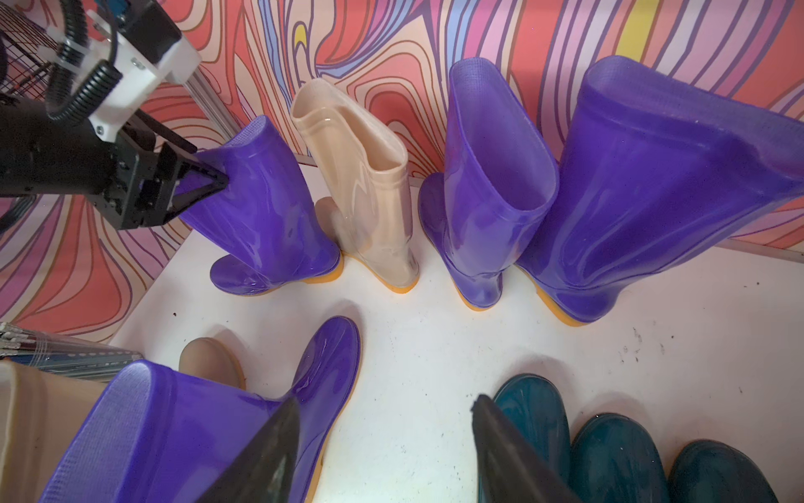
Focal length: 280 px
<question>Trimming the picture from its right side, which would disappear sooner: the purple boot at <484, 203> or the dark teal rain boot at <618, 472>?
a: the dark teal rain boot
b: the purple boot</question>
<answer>a</answer>
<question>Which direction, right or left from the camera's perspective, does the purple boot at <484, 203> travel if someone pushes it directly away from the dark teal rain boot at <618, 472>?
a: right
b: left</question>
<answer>b</answer>
